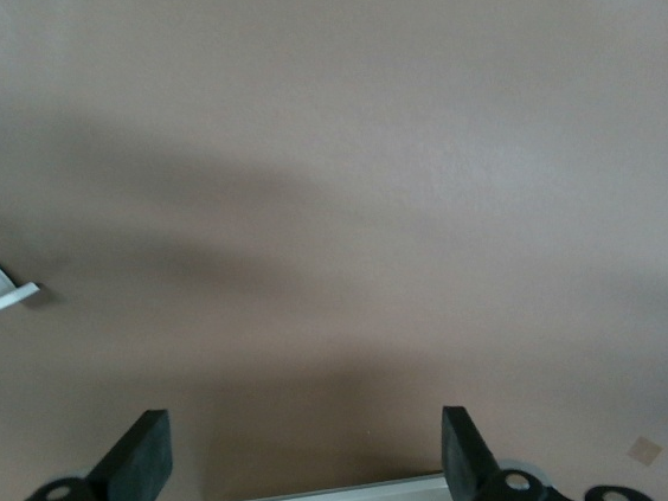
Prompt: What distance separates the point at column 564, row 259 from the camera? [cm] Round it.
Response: 39 cm

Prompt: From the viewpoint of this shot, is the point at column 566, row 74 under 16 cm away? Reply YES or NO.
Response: NO

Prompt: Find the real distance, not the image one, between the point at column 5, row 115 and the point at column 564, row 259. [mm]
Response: 462 mm

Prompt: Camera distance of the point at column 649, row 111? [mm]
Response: 372 mm

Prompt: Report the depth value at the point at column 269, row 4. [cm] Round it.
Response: 34 cm

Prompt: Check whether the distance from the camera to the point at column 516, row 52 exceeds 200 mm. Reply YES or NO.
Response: YES

